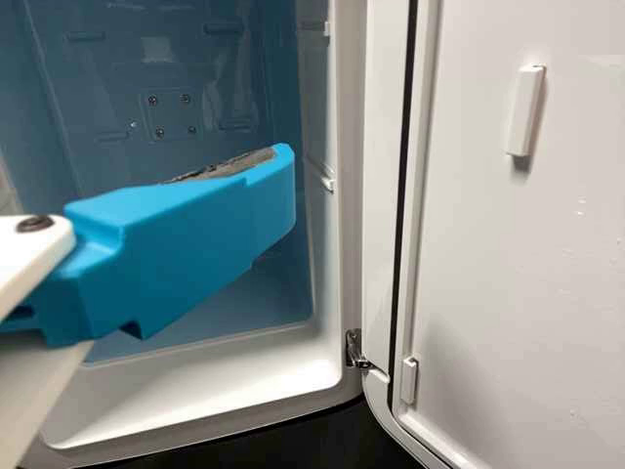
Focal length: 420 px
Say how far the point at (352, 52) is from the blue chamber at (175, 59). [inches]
Just about 8.9 inches.
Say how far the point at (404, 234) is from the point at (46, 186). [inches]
Just about 11.7 inches.
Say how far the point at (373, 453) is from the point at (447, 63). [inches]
Just about 10.2 inches.
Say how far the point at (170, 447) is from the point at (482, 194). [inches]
Just about 11.0 inches.
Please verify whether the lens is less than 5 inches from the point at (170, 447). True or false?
False
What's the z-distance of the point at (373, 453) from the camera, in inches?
About 12.1 inches.
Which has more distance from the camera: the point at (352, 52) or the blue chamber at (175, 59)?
Farther: the blue chamber at (175, 59)
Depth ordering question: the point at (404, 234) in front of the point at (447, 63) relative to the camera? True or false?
False
